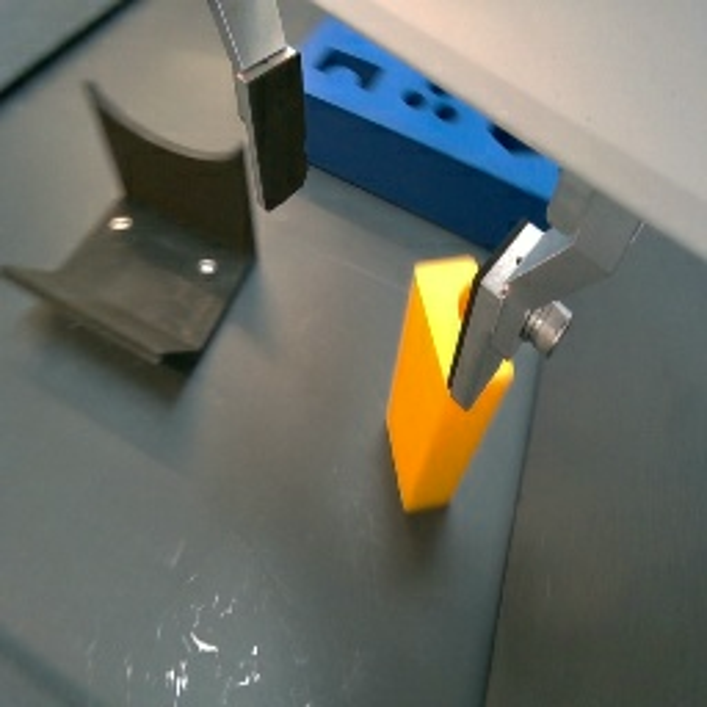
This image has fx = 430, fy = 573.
[request] Estimate depth: point <255, 139>.
A: 0.217m B: 0.061m C: 0.093m D: 0.142m
[reply] D: 0.142m
[request] What is the true 3D distance from point <175, 285> to point <376, 324>?
A: 0.142m B: 0.210m
[reply] A: 0.142m
[request] How far is point <109, 564> away from point <379, 205>?
A: 0.143m B: 0.496m C: 0.267m
[reply] C: 0.267m
[request] Say whether point <258, 371> is located less than 0.5m from the camera that shot this.
A: Yes B: No
[reply] A: Yes
[request] how far between point <611, 683> and point <255, 139>
A: 0.380m B: 0.203m C: 0.711m D: 1.328m
[reply] B: 0.203m
[request] From where the camera sits, does point <379, 205> lie nearer than point <109, 564>?
A: Yes B: No
[reply] B: No
